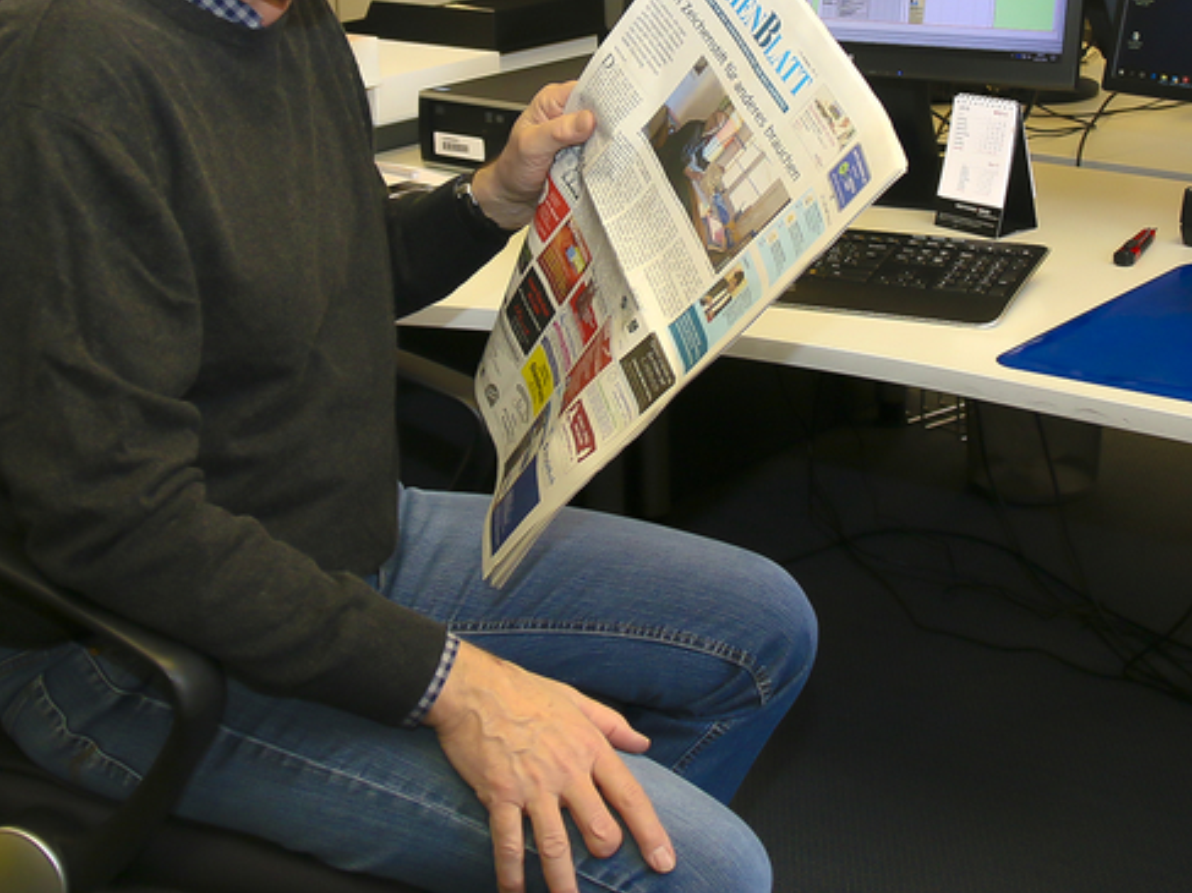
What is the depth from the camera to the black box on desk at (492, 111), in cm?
238.3
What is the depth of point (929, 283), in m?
1.86
